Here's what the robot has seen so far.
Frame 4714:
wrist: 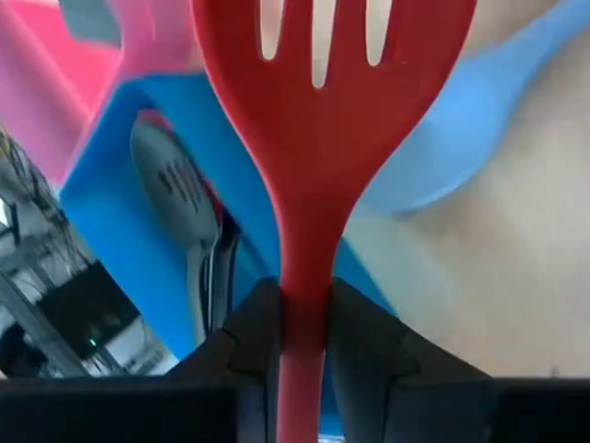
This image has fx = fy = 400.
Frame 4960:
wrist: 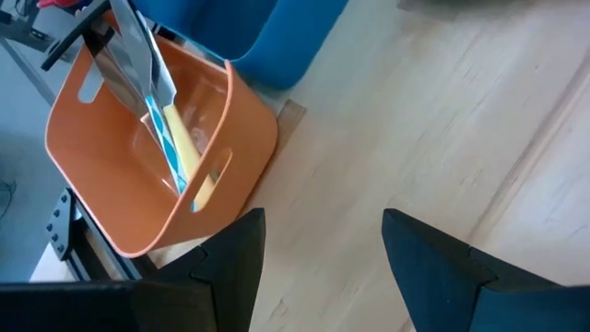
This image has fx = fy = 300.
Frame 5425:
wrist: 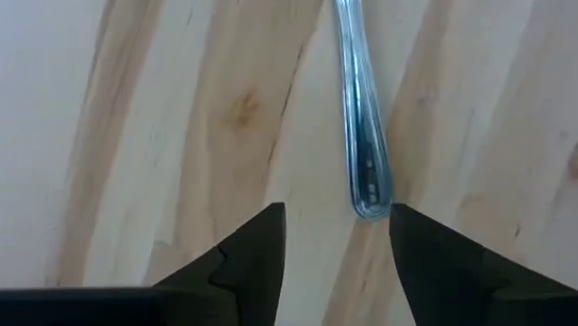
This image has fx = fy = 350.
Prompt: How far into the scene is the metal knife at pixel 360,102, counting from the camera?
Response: 15.0 cm

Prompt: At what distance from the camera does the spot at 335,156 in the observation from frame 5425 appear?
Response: 15.7 cm

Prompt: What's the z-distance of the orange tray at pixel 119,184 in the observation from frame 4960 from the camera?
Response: 27.1 cm

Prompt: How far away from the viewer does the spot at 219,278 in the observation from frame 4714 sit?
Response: 28.9 cm

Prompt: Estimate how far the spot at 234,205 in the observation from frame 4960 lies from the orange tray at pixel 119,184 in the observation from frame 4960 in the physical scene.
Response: 11.9 cm

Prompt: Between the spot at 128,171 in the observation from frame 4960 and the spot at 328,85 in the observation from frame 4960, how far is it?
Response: 22.0 cm

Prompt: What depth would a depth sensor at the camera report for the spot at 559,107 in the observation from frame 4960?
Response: 16.3 cm

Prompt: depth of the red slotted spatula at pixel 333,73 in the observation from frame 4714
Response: 9.2 cm

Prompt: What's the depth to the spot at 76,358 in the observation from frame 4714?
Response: 227.6 cm

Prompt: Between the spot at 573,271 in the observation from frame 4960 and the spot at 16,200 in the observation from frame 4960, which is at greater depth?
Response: the spot at 16,200 in the observation from frame 4960

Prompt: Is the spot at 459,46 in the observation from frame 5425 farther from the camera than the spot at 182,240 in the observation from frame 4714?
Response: no

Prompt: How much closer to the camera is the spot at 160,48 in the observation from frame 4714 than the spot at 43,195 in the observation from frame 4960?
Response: 201.1 cm

